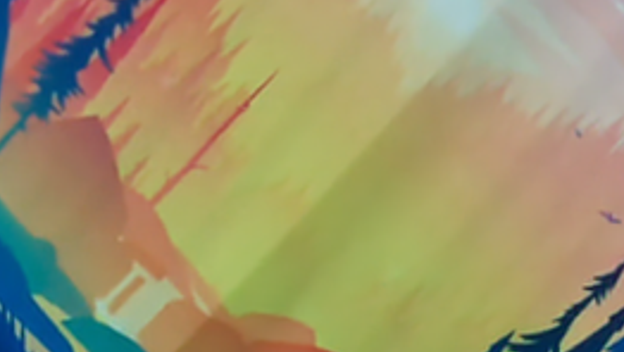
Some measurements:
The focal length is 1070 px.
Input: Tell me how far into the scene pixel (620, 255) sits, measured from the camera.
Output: 40.0 centimetres.
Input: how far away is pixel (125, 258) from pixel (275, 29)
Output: 10.7 centimetres.
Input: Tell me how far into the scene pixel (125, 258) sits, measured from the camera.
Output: 44.0 centimetres.
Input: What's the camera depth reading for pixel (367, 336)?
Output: 42.1 centimetres.
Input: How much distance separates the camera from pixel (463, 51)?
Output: 40.9 centimetres.
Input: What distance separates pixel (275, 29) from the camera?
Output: 42.4 centimetres.
